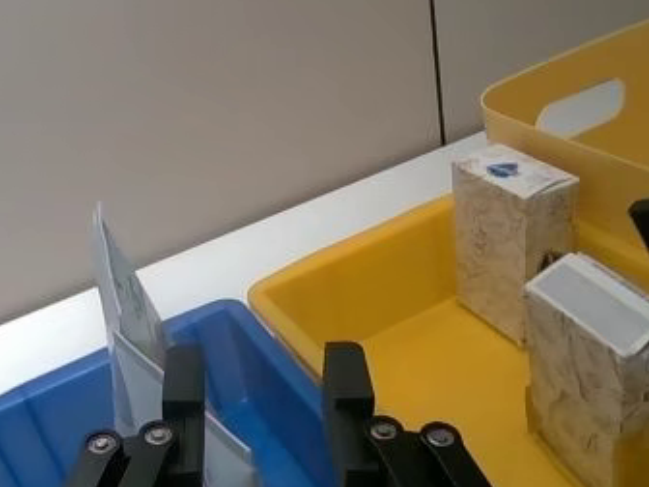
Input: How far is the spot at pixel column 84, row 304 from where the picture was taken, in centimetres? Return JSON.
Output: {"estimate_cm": 55.3}
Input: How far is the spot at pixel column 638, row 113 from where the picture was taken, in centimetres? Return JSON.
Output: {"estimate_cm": 55.9}
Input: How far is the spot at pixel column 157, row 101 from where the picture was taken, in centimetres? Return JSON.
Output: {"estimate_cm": 54.8}
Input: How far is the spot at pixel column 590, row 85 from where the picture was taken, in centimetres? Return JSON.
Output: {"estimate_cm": 53.4}
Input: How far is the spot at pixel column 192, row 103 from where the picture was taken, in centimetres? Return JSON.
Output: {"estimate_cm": 56.3}
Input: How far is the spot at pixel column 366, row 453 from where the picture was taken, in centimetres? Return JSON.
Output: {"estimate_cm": 15.4}
